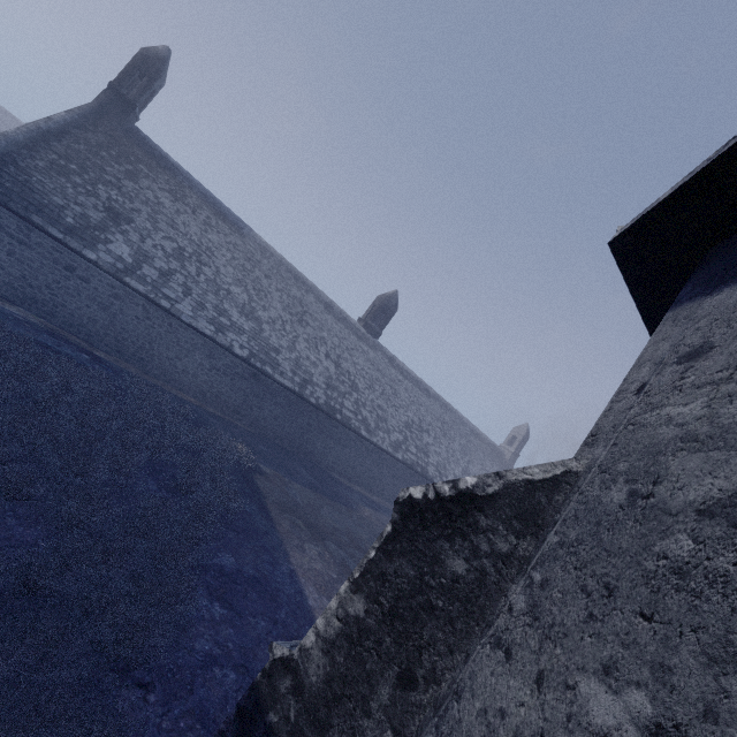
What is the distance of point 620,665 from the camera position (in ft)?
5.08

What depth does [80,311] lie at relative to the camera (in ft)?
47.7

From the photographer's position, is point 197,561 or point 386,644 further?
point 197,561

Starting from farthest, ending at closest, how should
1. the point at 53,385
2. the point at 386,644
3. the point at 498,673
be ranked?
the point at 53,385
the point at 386,644
the point at 498,673

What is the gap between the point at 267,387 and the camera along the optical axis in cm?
1897

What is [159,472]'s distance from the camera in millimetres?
9484

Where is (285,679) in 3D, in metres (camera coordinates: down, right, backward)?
(2.73, -0.73, -3.23)

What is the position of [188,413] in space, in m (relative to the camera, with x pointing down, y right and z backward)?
(1.72, -6.80, -13.90)

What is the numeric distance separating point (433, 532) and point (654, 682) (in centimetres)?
182

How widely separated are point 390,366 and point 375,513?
12.3 meters

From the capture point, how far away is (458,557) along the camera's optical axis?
295 centimetres

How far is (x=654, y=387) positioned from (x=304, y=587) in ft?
29.7

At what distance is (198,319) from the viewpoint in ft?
55.1

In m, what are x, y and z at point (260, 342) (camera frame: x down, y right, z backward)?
(-1.35, -5.60, -19.16)

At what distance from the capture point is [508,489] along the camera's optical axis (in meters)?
2.98

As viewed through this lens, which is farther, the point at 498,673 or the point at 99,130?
the point at 99,130

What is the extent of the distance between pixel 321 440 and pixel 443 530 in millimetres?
18744

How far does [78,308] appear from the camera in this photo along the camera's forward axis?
571 inches

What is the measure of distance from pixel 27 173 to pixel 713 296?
1991 centimetres

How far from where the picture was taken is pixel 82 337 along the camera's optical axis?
48.5ft

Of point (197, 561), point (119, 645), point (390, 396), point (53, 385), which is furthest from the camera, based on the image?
point (390, 396)

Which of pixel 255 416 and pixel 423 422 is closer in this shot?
pixel 255 416

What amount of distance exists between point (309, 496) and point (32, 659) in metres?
12.0
